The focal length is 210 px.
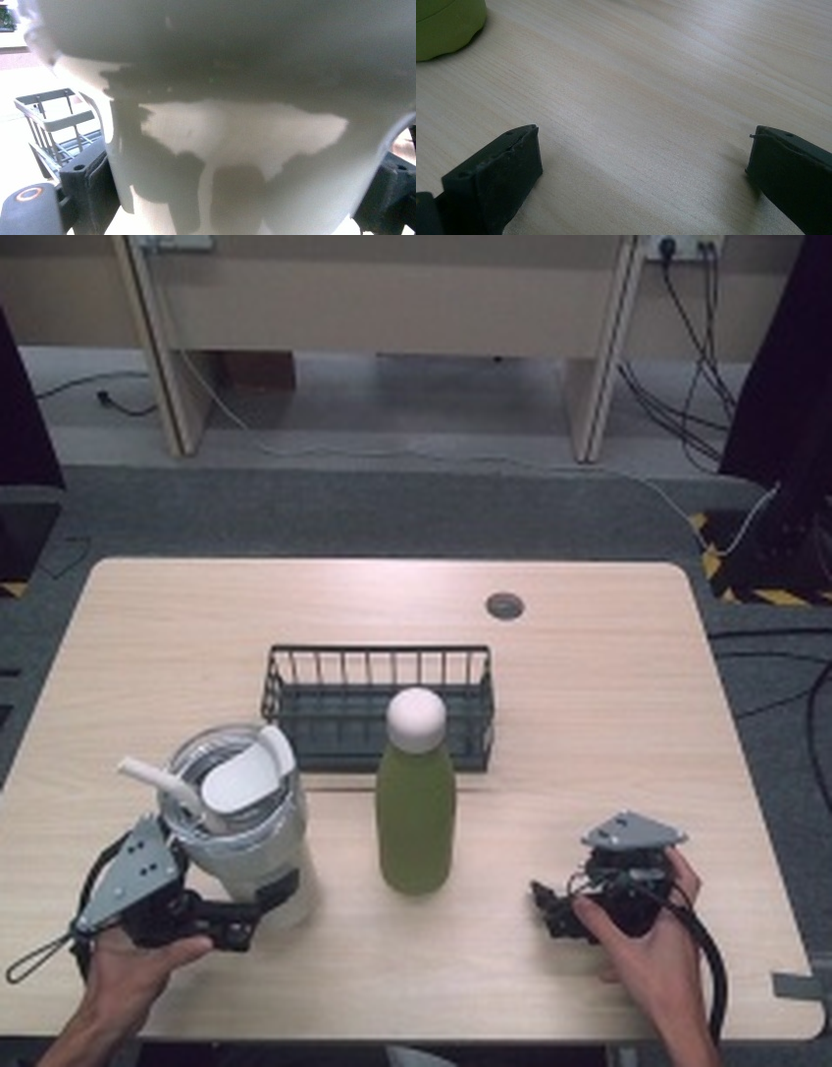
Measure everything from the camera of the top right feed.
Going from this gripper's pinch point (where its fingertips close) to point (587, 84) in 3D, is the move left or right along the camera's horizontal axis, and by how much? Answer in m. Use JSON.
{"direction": "left", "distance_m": 0.029}

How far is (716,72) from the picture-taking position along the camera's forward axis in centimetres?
12.3

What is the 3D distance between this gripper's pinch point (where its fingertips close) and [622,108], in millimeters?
15

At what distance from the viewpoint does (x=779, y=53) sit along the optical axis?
0.131 meters

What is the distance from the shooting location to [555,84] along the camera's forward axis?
0.119 m

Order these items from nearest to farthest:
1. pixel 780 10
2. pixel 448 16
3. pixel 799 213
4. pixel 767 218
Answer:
pixel 799 213 < pixel 767 218 < pixel 448 16 < pixel 780 10

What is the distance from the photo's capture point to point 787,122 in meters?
0.109

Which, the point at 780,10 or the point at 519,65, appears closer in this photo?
the point at 519,65

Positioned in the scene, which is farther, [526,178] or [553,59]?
[553,59]

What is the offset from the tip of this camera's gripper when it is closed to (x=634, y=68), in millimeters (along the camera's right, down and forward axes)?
(-3, -35, 12)

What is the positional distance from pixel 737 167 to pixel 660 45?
0.269 feet

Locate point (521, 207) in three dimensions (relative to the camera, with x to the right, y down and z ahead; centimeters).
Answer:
(-4.3, 3.8, 9.0)

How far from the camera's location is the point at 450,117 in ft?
0.358

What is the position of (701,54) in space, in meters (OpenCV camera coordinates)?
(0.048, -0.038, 0.130)

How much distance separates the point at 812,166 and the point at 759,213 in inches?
1.67

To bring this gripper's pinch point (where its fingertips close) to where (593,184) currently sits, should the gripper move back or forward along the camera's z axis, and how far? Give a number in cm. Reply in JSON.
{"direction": "back", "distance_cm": 1.8}

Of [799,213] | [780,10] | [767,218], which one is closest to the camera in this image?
[799,213]

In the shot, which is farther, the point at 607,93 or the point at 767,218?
the point at 607,93

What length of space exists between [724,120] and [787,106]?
37 millimetres

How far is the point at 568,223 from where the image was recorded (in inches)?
3.45

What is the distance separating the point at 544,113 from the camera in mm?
111

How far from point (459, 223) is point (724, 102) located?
0.391 feet

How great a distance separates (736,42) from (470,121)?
0.525ft

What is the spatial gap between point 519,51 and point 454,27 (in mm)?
34

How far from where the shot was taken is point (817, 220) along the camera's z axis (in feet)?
0.191

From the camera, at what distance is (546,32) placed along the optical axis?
138 millimetres

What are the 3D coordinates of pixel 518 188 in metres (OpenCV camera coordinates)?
(-0.034, 0.023, 0.069)
